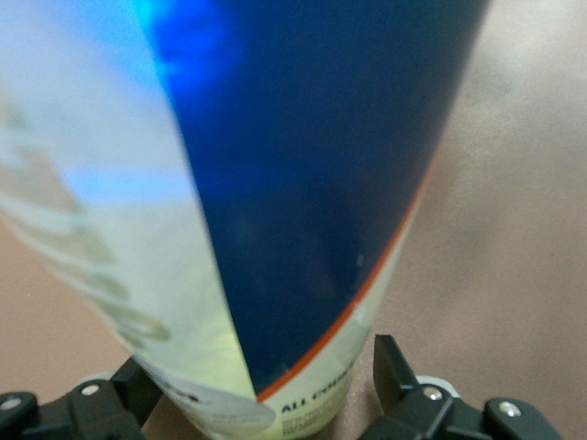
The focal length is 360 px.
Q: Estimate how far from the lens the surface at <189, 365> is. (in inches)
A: It's about 3.5 in away.
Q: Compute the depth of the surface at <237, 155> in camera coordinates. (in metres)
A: The depth is 0.087 m.
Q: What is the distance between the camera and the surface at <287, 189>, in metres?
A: Roughly 0.090 m from the viewpoint.
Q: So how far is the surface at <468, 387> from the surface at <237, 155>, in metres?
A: I'd say 0.143 m.
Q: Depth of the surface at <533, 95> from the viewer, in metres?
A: 0.316 m from the camera.
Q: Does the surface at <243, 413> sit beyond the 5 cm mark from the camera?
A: Yes.
